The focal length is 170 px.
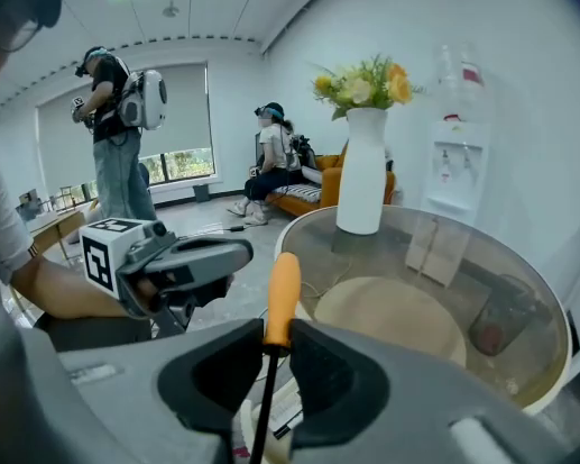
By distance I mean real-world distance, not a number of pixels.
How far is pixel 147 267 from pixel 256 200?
5.397 ft

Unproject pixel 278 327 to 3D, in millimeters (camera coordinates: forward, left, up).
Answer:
(104, 7, -64)

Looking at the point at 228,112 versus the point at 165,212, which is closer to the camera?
the point at 165,212

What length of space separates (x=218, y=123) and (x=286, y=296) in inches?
133.61

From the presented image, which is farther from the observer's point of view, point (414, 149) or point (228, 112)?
point (228, 112)

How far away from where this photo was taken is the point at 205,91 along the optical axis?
2310 mm

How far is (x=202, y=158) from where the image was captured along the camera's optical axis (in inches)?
107.79

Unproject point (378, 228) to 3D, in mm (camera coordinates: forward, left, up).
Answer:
(354, -196, 8)

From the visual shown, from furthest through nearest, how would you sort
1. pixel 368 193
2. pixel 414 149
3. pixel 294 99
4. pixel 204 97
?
pixel 204 97, pixel 294 99, pixel 414 149, pixel 368 193

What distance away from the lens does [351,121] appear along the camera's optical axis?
27.9 centimetres

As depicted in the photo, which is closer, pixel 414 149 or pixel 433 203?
pixel 433 203

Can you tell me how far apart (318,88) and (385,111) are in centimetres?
14.7

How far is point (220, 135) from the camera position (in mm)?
2661

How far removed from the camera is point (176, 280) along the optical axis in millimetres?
136

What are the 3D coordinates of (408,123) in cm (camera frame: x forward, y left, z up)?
(97.4, -86.7, 78.4)

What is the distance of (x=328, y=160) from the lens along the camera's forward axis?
163.6cm

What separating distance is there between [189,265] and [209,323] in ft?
2.072

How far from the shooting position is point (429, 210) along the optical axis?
0.775m

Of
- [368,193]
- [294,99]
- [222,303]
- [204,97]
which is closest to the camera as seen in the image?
[368,193]

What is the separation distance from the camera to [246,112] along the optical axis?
2.674 m

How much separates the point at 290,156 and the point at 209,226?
1.069 metres

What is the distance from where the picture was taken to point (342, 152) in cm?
148.6

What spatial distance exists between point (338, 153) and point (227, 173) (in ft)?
6.904
